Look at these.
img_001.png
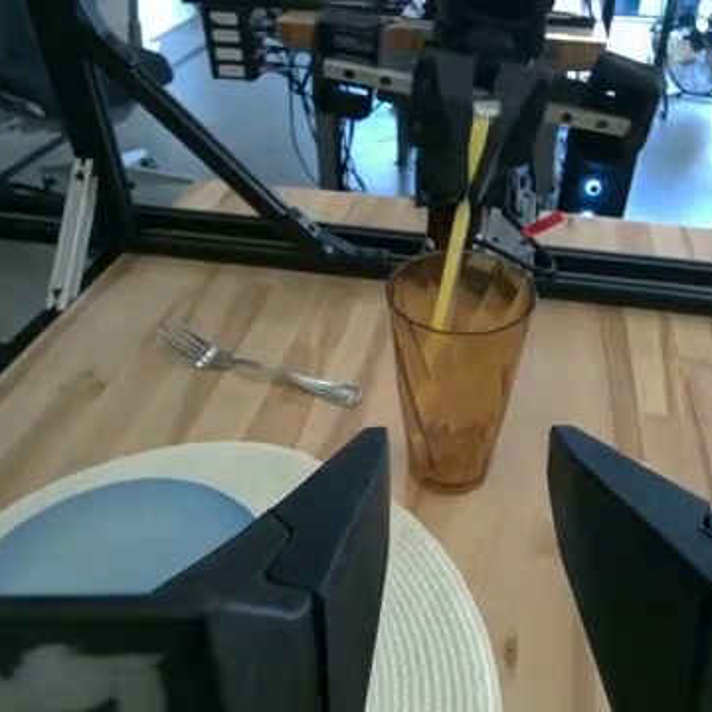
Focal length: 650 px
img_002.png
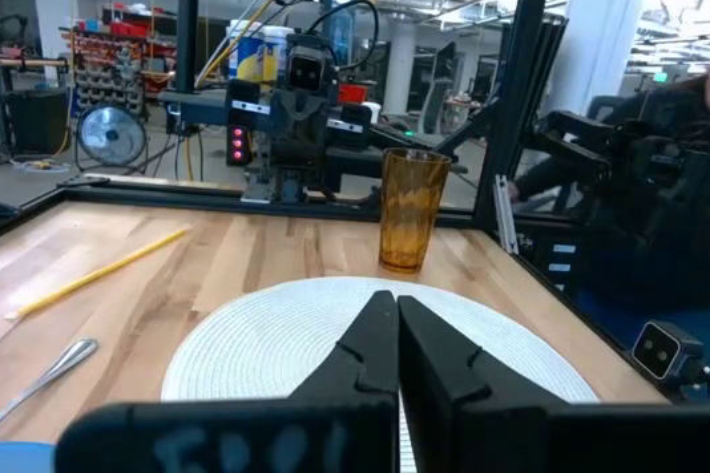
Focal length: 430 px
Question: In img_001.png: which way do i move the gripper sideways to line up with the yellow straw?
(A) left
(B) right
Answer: B

